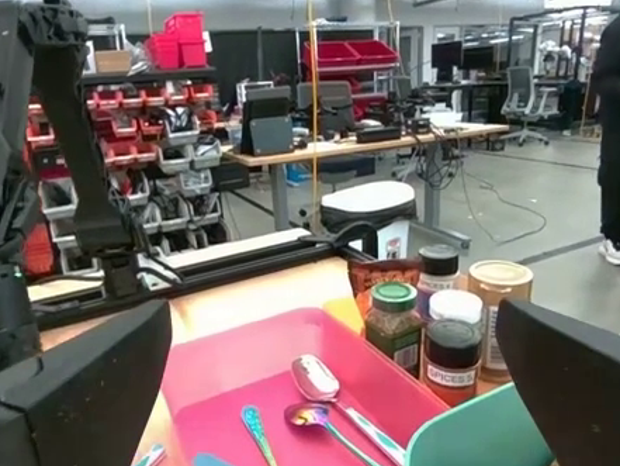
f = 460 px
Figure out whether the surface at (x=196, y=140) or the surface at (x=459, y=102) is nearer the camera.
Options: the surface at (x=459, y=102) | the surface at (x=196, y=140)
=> the surface at (x=196, y=140)
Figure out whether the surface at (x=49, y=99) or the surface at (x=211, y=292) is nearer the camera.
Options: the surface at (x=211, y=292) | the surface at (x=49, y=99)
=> the surface at (x=49, y=99)
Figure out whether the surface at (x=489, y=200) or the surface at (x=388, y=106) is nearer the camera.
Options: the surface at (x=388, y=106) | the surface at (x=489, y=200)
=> the surface at (x=388, y=106)
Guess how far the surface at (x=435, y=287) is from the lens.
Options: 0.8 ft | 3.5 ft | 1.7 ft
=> 1.7 ft
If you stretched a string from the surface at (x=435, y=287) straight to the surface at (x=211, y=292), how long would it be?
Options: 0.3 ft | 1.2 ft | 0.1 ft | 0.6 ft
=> 1.2 ft
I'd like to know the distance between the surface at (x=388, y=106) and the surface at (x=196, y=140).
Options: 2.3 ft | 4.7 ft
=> 4.7 ft
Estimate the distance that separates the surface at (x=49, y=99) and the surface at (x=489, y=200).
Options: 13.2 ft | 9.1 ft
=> 13.2 ft
